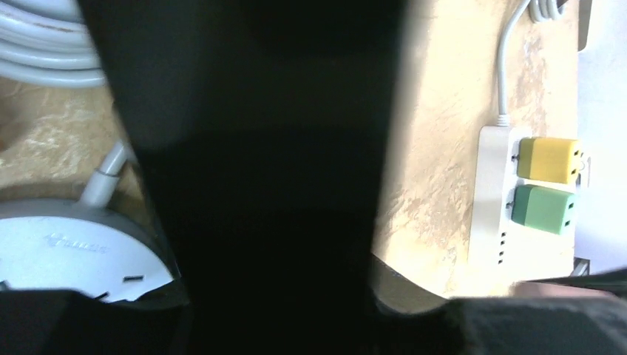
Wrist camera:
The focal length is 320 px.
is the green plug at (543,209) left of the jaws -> no
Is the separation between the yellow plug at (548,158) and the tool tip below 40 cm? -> yes
